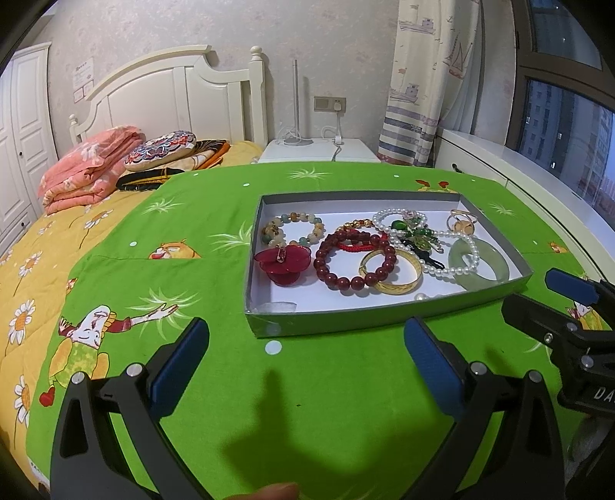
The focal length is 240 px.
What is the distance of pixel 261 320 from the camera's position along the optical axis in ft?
0.50

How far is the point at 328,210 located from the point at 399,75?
0.96m

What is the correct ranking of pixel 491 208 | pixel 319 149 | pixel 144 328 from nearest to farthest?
1. pixel 144 328
2. pixel 491 208
3. pixel 319 149

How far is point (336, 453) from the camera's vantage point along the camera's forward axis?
10.5cm

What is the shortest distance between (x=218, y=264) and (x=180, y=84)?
1341 millimetres

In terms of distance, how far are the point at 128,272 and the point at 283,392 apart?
0.22m

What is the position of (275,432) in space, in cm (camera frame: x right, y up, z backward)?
(-1.9, -11.3, -11.7)

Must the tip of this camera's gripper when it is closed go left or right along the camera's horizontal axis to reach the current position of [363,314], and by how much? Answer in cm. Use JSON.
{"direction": "right", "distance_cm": 3.9}

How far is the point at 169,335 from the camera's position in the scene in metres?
0.17

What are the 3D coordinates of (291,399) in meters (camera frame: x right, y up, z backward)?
(-0.010, -0.097, -0.135)

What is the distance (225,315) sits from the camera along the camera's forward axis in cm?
18.7

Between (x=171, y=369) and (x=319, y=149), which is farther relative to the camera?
(x=319, y=149)

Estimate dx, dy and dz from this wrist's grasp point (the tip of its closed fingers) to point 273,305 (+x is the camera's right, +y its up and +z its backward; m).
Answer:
(-0.027, -0.008, -0.059)

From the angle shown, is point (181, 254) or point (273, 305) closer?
point (273, 305)

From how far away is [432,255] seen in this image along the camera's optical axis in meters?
0.24

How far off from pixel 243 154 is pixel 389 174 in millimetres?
841

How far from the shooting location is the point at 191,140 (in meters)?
0.91

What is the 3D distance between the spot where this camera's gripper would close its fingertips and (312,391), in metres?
0.06

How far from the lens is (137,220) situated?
0.31 metres

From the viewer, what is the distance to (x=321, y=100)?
3.621 ft

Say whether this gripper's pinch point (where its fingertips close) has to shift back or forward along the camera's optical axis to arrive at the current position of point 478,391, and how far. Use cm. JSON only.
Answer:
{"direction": "back", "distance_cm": 7.8}

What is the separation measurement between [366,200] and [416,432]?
26.0 centimetres

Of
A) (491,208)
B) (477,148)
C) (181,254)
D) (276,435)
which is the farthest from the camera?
(477,148)

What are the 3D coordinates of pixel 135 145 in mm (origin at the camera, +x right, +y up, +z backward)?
(-1011, 636, -1017)

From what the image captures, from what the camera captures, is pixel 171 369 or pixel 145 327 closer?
pixel 171 369

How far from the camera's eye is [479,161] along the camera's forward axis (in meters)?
0.54

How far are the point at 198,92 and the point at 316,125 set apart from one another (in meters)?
0.71
